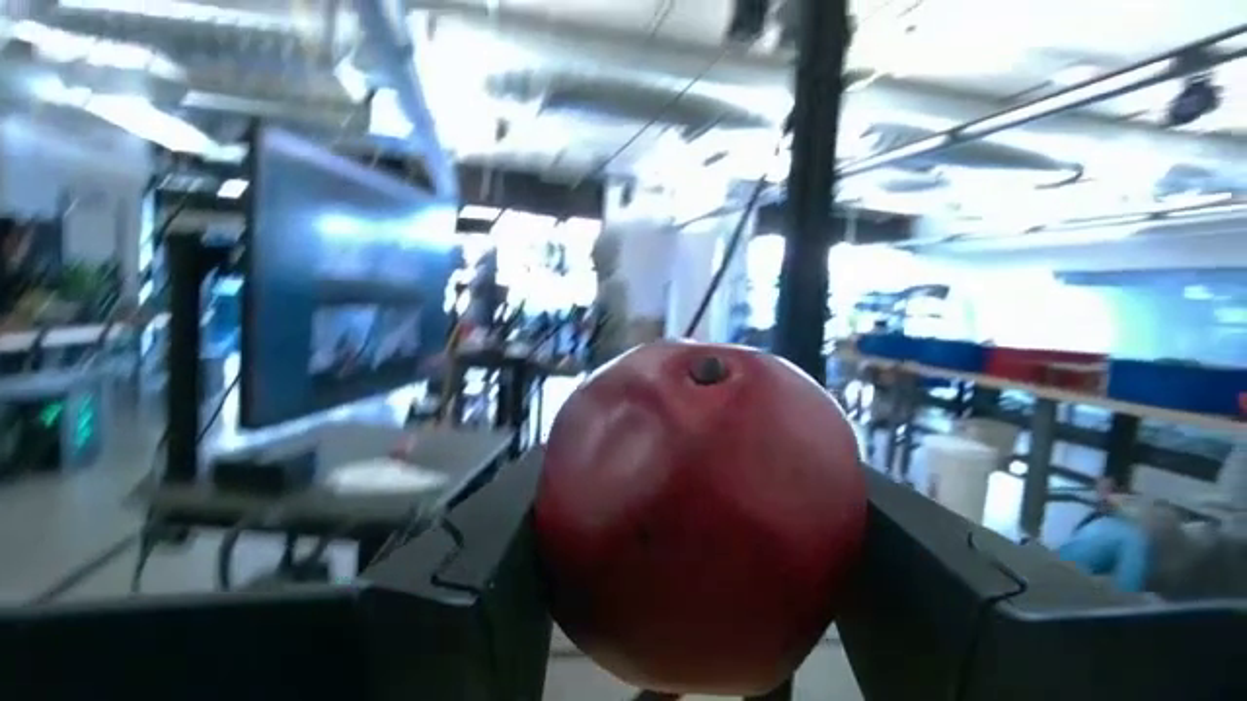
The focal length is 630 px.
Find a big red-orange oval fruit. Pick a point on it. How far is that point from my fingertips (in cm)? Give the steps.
Where the fingertips would meet: at (686, 466), depth ~ 11.0 cm
Big red-orange oval fruit: at (704, 489), depth ~ 7.4 cm
Ahead = object depth - fingertip depth = 7.4 - 11.0 = -3.6 cm
Right of the fingertips ~ -0.1 cm
Down from the fingertips ~ -0.4 cm
Distance = sqrt(ahead**2 + right**2 + down**2) = sqrt((-3.6)**2 + (-0.1)**2 + (-0.4)**2) = 3.6 cm
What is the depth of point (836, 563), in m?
0.076
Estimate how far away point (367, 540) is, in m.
0.910
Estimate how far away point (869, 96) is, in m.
3.811
